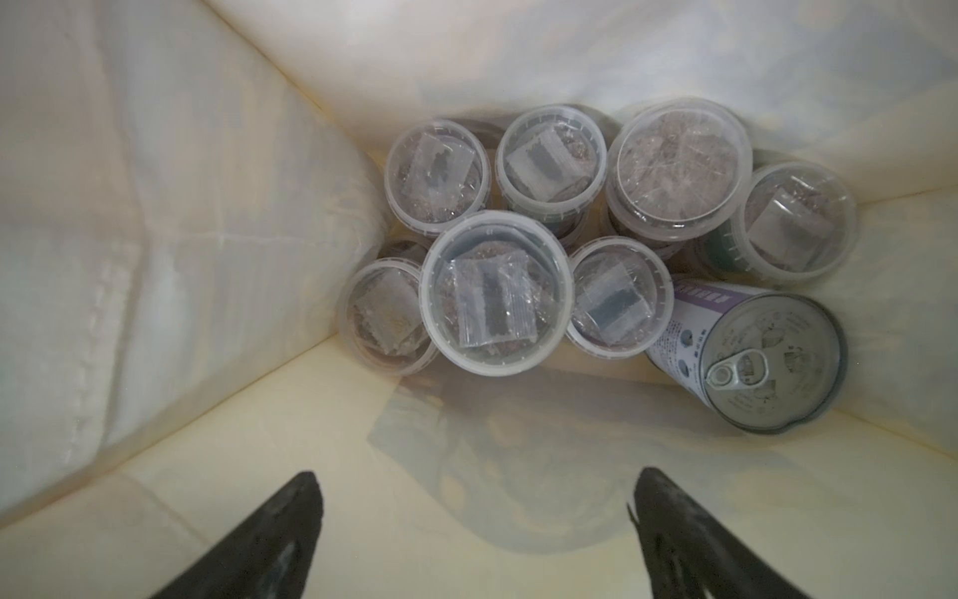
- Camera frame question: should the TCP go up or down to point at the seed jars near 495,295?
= up
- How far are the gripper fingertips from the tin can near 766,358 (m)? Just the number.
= 0.178
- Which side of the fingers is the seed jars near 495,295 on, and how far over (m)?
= right: 0.008
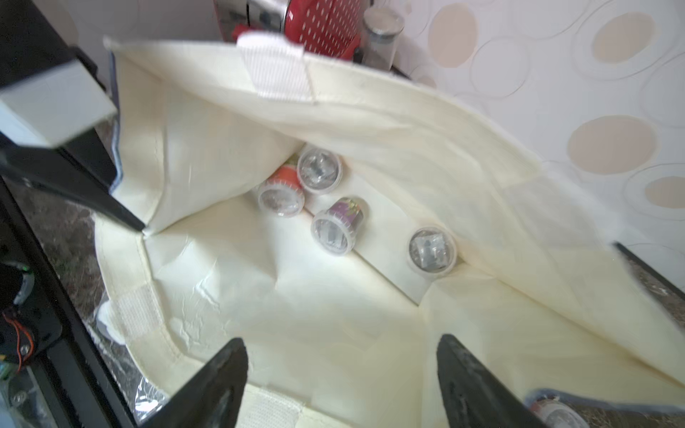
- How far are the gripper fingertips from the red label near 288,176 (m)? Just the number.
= 0.294
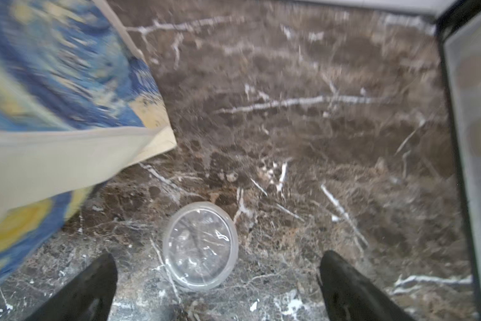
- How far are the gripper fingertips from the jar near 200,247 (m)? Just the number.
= 0.133
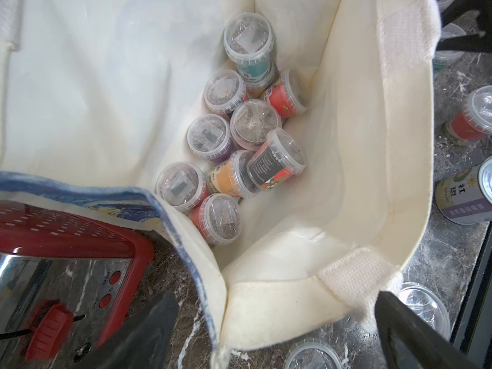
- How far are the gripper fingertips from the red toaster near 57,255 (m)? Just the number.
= 0.253
